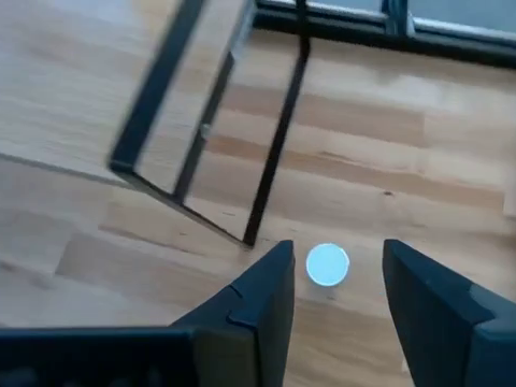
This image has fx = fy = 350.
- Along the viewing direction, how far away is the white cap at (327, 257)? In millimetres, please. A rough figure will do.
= 218
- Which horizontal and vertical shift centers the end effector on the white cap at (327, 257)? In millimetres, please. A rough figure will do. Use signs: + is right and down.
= [-1, +59]
